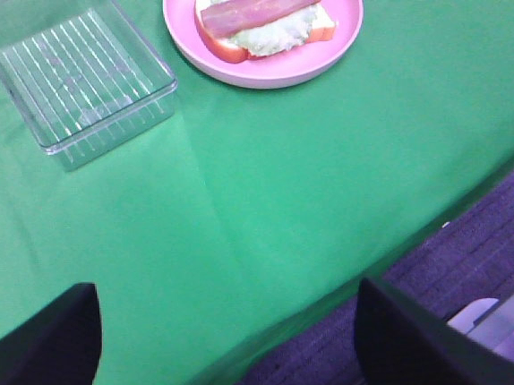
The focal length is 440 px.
### Robot, how far are your fingertips from the bread slice located at 223,48?
Right now, the bread slice located at 223,48 is 38.3 centimeters from the gripper tips.

### Does the end effector need a leftward or rightward shift to align with the plate located at 293,67?
Relative to the gripper, the plate located at 293,67 is on the right.

### Up-down offset from the TCP line to the plate located at 293,67, per the wrist camera?
In end-effector coordinates, the vertical delta from the gripper's pointing axis to the plate located at 293,67 is 3.3 centimeters up.

### Please estimate how far the plate located at 293,67 lies ahead of the gripper tips along its pointing axis.
Ignoring sideways offset, the plate located at 293,67 is ahead of the fingertips along the tool axis by 37.9 centimeters.

